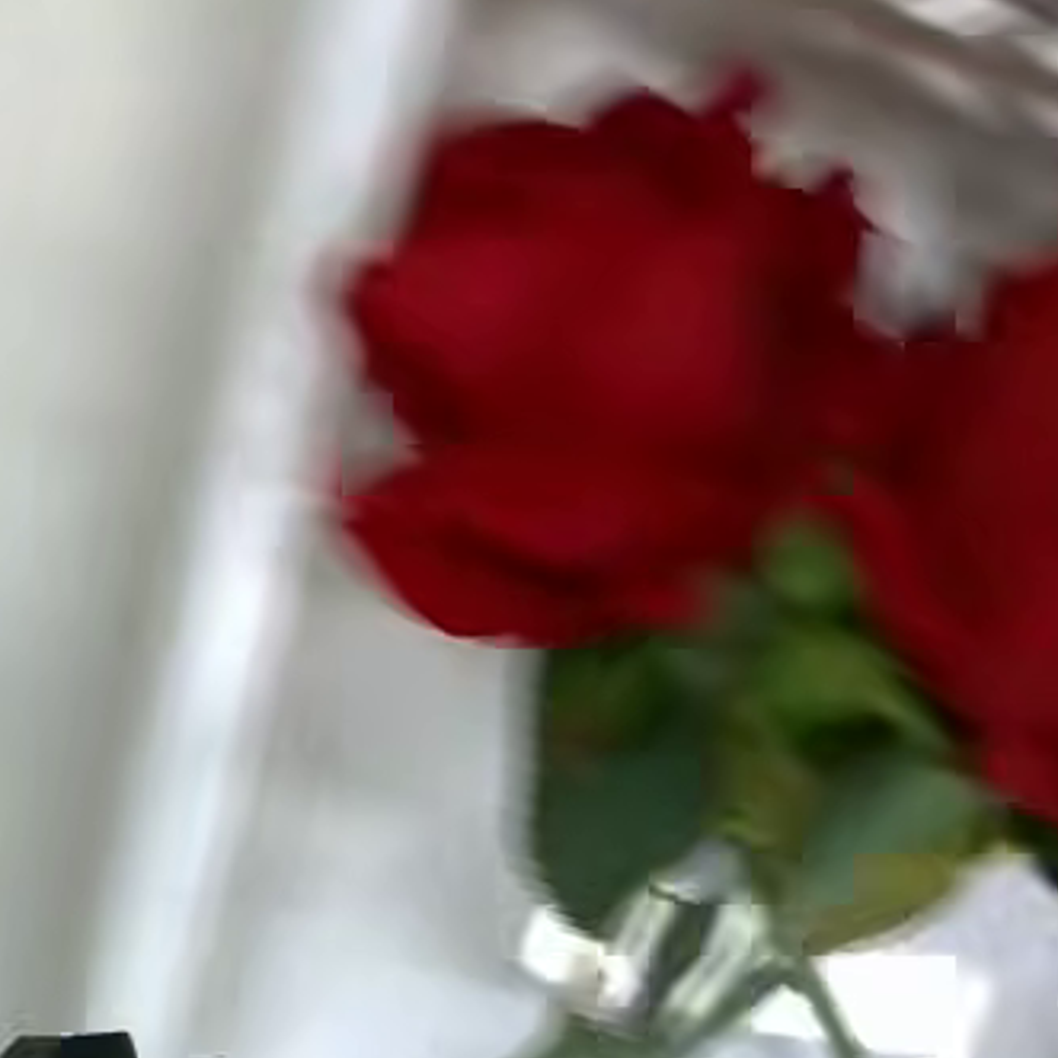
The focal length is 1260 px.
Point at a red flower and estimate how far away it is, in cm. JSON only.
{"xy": [596, 375], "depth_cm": 15.3}
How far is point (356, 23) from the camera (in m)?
0.173
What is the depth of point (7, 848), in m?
0.241
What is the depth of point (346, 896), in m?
0.246
